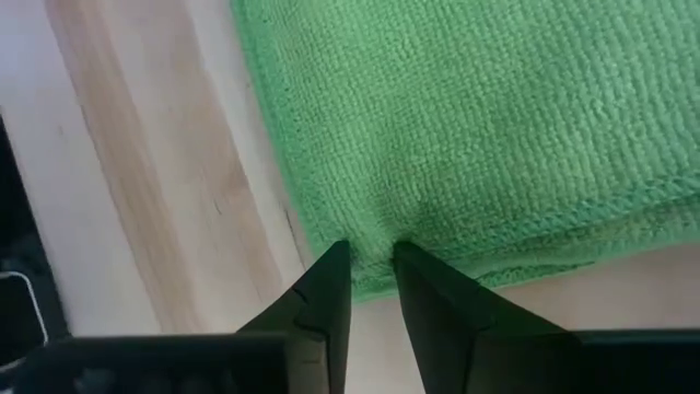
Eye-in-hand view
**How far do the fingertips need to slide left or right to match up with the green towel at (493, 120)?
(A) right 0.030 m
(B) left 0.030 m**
(A) right 0.030 m

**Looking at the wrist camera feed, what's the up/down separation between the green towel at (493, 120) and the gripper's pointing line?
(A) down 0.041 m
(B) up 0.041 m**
(B) up 0.041 m

